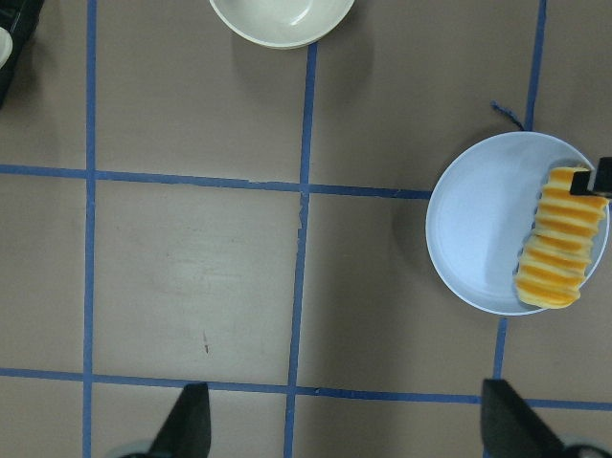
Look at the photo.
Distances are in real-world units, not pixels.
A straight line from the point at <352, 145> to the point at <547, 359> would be 34.1 centimeters long.
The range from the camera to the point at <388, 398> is 52.8 centimeters.
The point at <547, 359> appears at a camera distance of 52.3 centimeters.
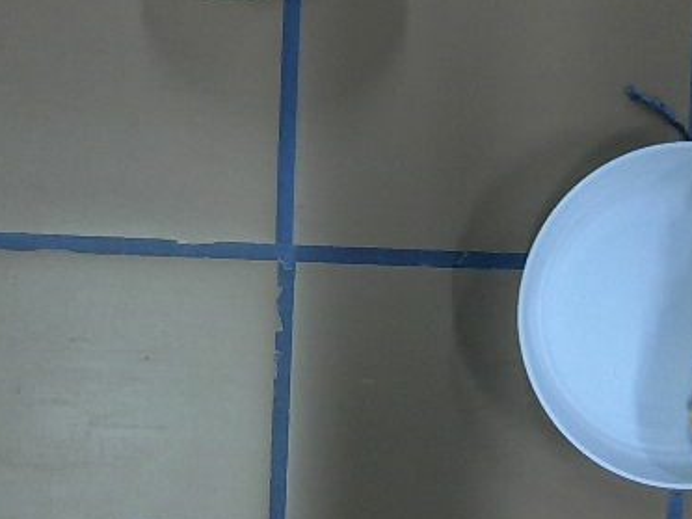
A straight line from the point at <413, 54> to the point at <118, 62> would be 17.2 centimeters long.
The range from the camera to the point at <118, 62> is 49.6 centimeters.
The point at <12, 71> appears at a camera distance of 49.3 centimeters.
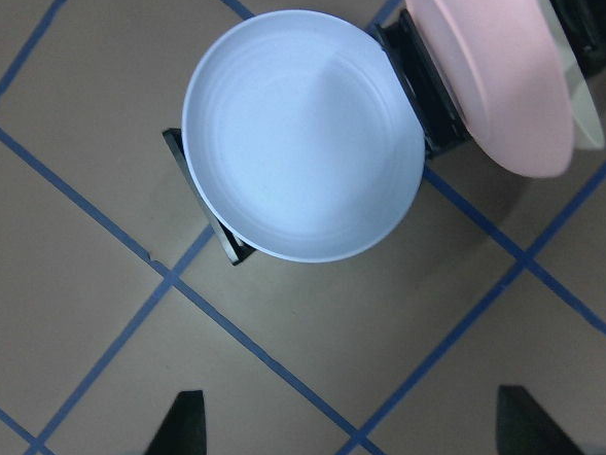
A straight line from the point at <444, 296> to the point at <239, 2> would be 33.3 centimeters long.
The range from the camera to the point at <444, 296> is 45.4 centimeters.
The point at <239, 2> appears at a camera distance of 43.2 centimeters.
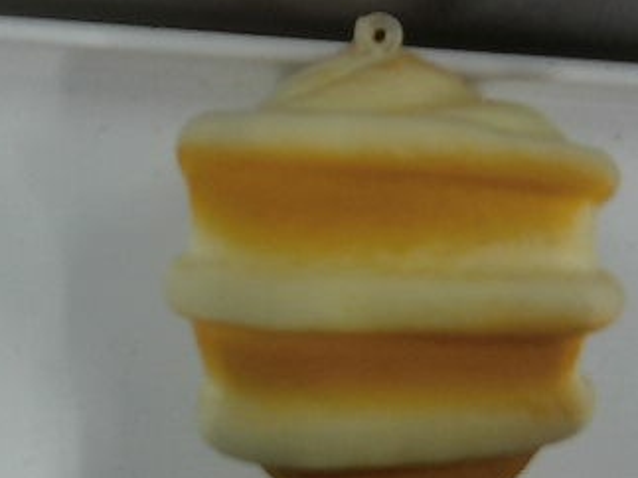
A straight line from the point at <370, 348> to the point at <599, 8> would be 7.4 centimeters long.
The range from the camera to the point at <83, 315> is 16.3 centimeters.
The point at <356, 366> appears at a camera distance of 11.3 centimeters.
